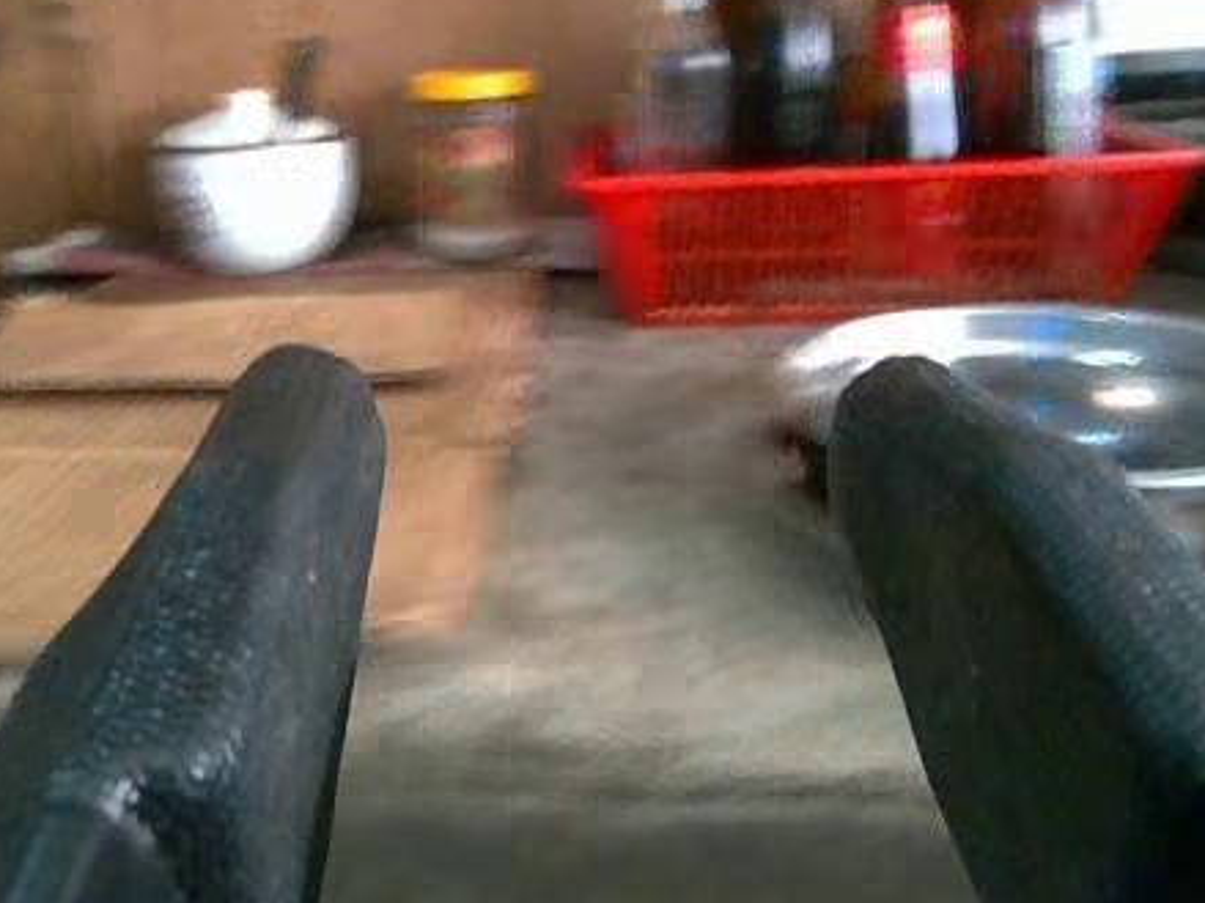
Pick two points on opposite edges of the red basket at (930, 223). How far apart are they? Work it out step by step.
True size ≈ 27.2 cm
Edge pixels: (600, 230), (1168, 218)
Size in pixels = √((1168 − 600)² + (230 − 218)²) = 568 px
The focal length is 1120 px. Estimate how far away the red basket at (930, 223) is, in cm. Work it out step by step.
Depth = focal length × true size / size in pixels = 1120 × 27.2 / 568 = 53.6 cm
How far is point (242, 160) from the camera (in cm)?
67.4
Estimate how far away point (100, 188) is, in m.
0.819
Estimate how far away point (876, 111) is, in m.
0.571
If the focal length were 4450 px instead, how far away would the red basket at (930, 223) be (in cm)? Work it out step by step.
Depth = focal length × true size / size in pixels = 4450 × 27.2 / 568 = 213.1 cm
